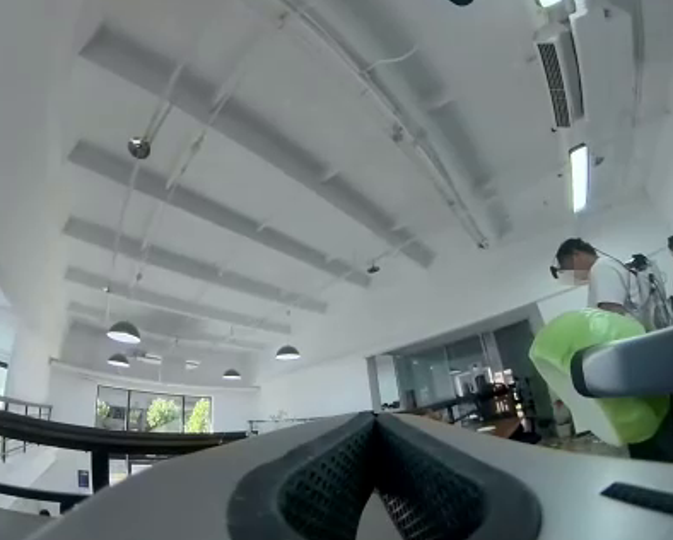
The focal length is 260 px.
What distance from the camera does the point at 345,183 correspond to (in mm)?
3268

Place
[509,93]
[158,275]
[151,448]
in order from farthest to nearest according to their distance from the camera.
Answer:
[158,275], [509,93], [151,448]

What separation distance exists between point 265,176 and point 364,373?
13.886 feet

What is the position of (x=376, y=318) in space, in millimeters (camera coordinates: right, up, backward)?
(862, -1060, -5501)

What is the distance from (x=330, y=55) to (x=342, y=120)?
0.81 metres

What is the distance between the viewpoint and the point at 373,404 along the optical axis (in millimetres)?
4890

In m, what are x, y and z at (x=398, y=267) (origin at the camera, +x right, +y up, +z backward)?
(1.256, 0.061, -5.133)

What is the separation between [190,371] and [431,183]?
6.96 m

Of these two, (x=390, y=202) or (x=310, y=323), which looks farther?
(x=310, y=323)

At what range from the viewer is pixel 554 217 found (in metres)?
3.49

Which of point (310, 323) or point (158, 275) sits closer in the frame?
point (158, 275)

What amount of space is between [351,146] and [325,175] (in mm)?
489

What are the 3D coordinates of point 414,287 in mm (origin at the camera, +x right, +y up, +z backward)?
(1580, -359, -5102)

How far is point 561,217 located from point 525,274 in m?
1.24

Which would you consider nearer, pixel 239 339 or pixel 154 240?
pixel 154 240

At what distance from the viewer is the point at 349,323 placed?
19.559 ft

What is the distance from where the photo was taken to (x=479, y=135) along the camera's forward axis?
8.019 feet

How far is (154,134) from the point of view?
1.94 metres

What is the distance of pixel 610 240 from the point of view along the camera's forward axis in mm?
2664

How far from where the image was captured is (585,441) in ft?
6.53

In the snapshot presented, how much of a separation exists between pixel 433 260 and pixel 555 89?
3862 mm

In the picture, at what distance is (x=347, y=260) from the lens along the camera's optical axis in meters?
5.07

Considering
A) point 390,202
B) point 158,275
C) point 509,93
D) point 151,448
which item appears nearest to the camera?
point 151,448
